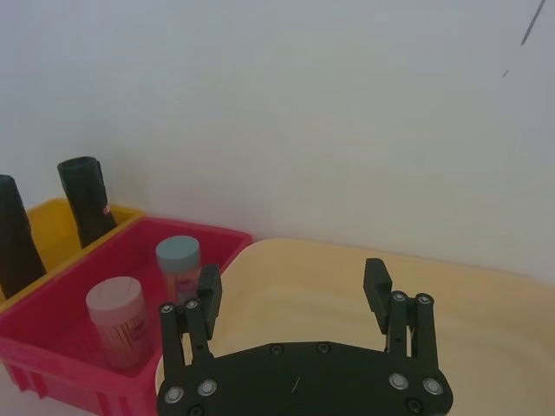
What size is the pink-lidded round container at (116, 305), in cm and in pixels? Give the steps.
Physical size ≈ 9.0 cm
Edge pixels: (110, 279), (131, 366)
Apparent size = √((131 − 110)² + (366 − 279)²) = 89 px
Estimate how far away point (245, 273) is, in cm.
40.4
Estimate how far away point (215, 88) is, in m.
0.397
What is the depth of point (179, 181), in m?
0.469
